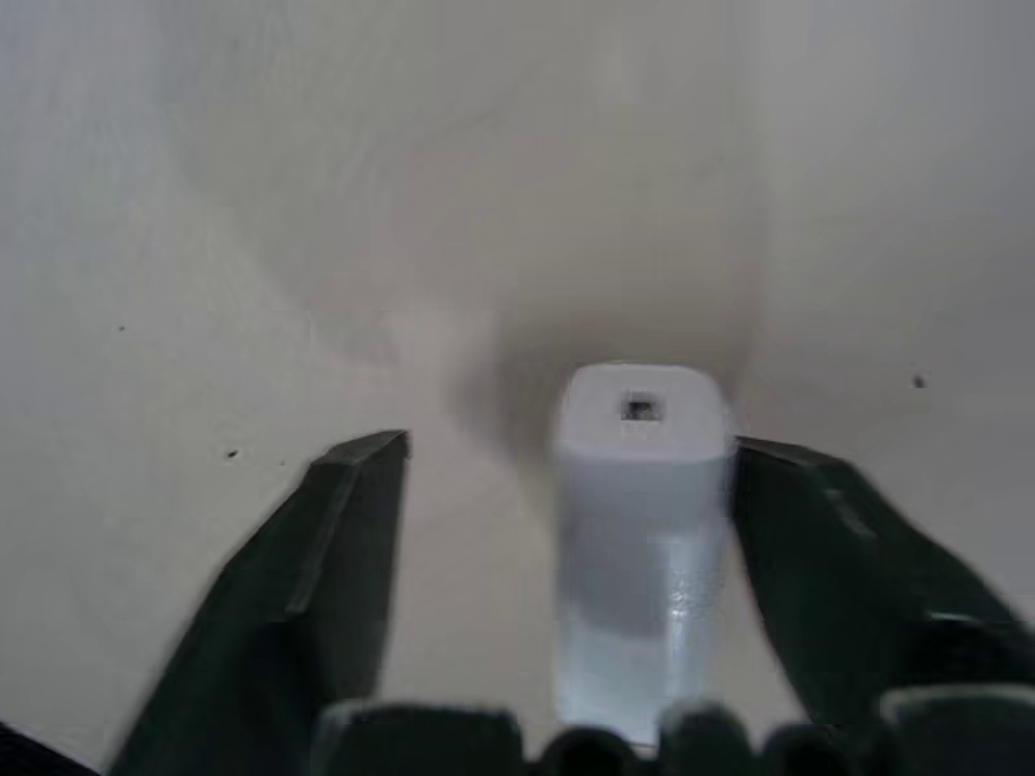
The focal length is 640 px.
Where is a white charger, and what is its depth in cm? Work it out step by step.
Location: (644, 443)
Edges: (560, 553), (722, 553)
Size in the image = 722 - 560 = 162 px
Actual size ~ 2.3 cm
Depth = focal length * actual size / size in the image = 640 * 2.3 / 162 = 9.1 cm
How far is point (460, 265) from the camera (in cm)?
11.1
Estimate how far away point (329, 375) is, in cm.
12.4
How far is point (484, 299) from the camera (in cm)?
11.2
